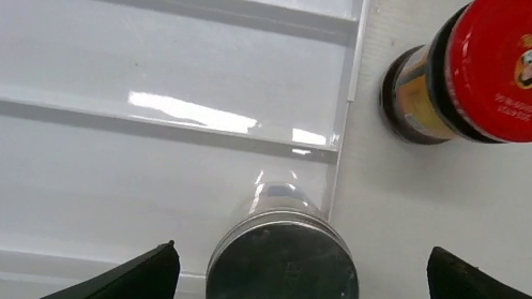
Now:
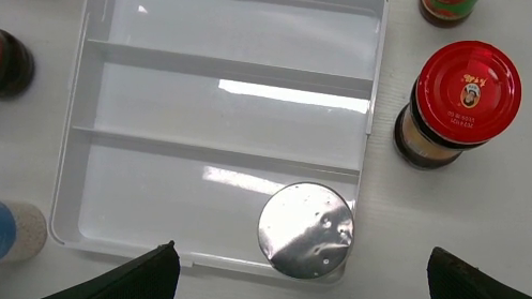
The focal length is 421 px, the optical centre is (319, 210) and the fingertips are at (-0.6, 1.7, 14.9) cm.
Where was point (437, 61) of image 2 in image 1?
[484, 9]
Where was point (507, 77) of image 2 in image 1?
out of view
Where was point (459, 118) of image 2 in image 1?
[511, 105]
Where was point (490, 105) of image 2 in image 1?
out of view
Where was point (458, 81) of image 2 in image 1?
[513, 44]
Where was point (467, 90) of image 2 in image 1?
[525, 60]
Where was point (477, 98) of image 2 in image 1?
out of view
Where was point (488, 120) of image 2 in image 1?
out of view
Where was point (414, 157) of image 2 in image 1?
[409, 131]
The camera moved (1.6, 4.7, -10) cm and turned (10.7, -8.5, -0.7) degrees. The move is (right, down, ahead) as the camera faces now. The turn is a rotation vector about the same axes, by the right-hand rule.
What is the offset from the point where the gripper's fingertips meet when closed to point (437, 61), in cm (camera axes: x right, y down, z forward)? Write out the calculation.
In image 1: (484, 9)
Lens distortion: small
Without the rotation = (484, 9) rotated by (-10.7, 8.5, 0.7) degrees = (548, 91)
Shift in x = 548 - 437 = 111 px
Pixels from centre = 548 - 319 = 229 px
Depth = (focal length * move right - pixels from centre * move ahead) / shift = (421 * 1.6 - 229 * (-10)) / 111 = (673.6 - (-2290)) / 111 = 2963.6 / 111 = 26.7 cm
Right of the camera = (x - centre x) * depth / focal length = (437 - 319) * 26.7 / 421 = 7.5 cm
Down from the camera = (y - centre y) * depth / focal length = (61 - 210) * 26.7 / 421 = -9.4 cm
Offset = (right, down, depth) - fingertips = (7.5, -9.4, 26.7) - (-0.6, 1.7, 14.9) = (8.1, -11.1, 11.8) cm
Between the fingers? no
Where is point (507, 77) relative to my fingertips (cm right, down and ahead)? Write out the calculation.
In image 1: out of view, so can't triangulate
Depth by eye ~ 26.3 cm
Right of the camera ~ 11.9 cm
Down from the camera ~ -8.4 cm
Offset = (right, down, depth) - fingertips = (11.9, -8.4, 26.3) - (-0.6, 1.7, 14.9) = (12.5, -10.1, 11.4) cm
Between the fingers? no
